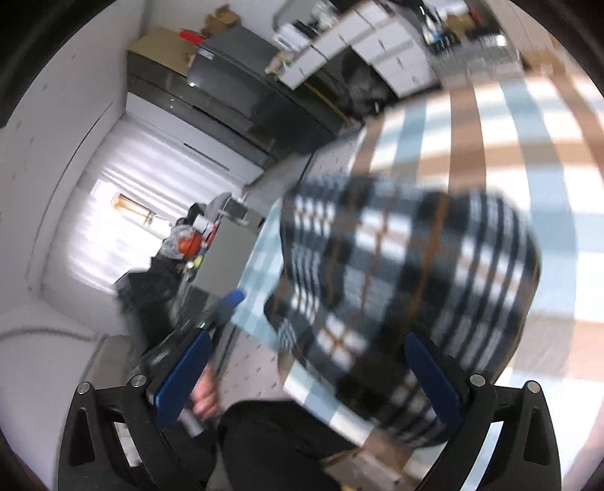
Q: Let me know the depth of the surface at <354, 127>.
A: It's 155.8 cm away.
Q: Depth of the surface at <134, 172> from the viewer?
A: Its depth is about 225.2 cm.
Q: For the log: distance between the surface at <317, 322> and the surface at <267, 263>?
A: 62.8 cm
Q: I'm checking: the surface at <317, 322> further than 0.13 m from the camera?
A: yes
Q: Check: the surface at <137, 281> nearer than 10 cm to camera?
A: no
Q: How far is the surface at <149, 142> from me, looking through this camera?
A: Depth: 226.1 cm.
